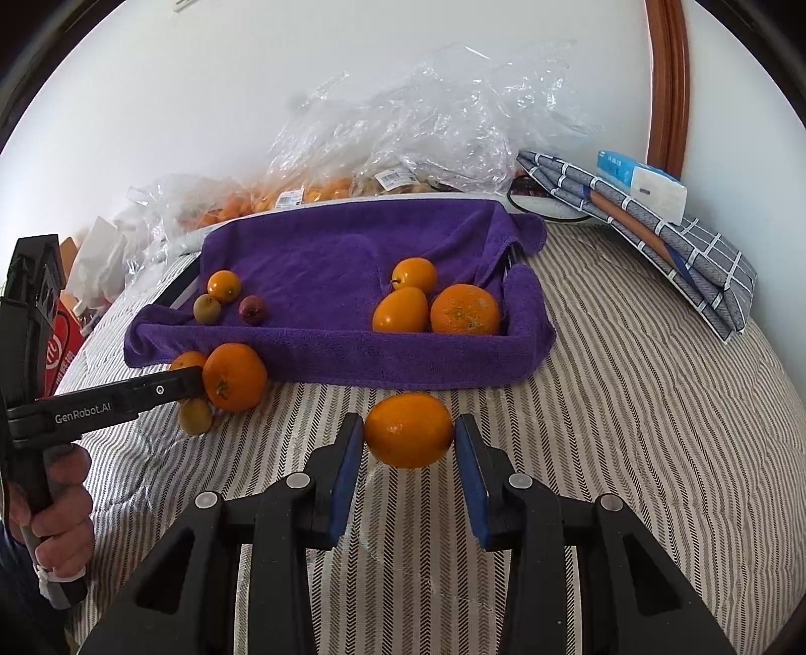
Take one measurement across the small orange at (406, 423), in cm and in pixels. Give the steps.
Real size ≈ 3.0 cm
Edge pixels: (400, 394), (417, 467)
Size in pixels = √((417 − 400)² + (467 − 394)²) = 75 px
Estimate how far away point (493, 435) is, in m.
0.154
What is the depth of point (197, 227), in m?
0.368
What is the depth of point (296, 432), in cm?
16.6
